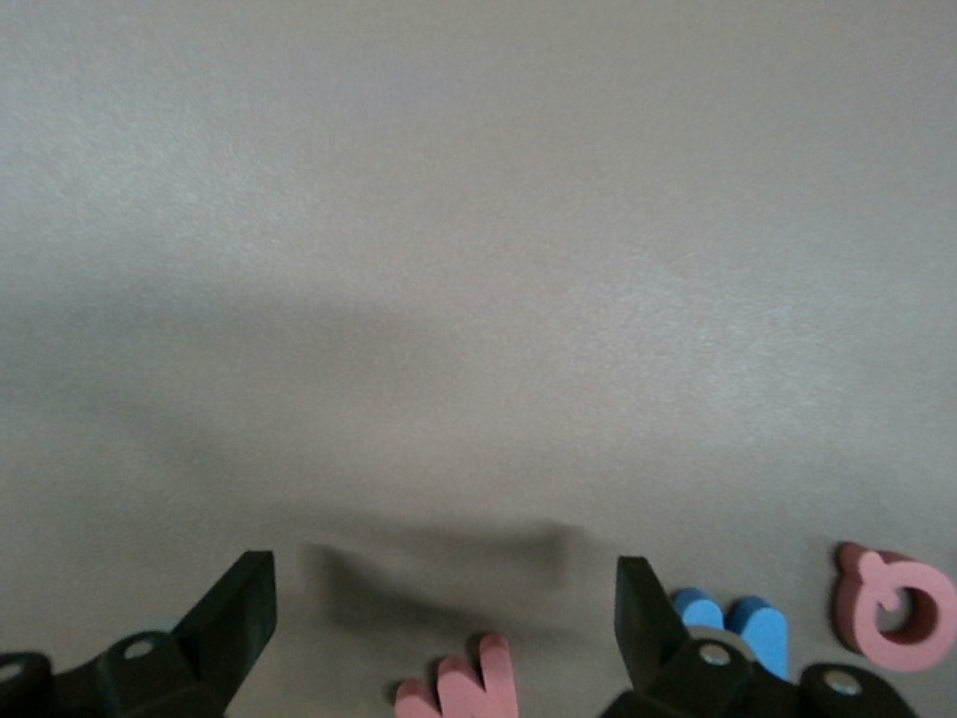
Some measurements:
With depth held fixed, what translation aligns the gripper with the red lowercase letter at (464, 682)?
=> 0.005 metres to the right and 0.026 metres down.
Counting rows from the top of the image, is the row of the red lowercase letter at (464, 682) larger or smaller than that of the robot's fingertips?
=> Larger.
